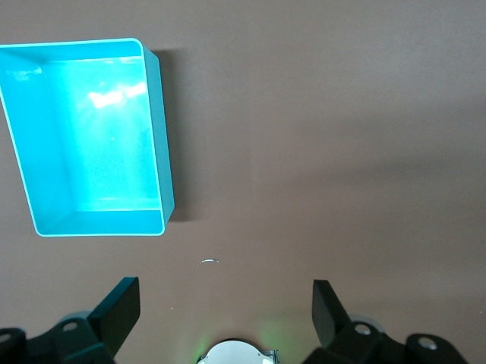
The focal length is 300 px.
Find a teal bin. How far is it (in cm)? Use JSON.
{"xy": [83, 104], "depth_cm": 56.4}
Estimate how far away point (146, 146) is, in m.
0.58
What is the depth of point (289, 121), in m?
0.55
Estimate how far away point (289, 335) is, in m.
0.69
